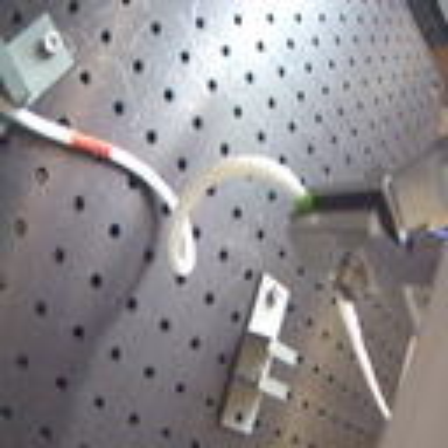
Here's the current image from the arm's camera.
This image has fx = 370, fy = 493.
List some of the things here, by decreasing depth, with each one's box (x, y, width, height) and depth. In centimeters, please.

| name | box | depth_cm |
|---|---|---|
| metal bracket | [220, 273, 78, 161] | 24.7 |
| metal bracket | [0, 14, 74, 91] | 17.6 |

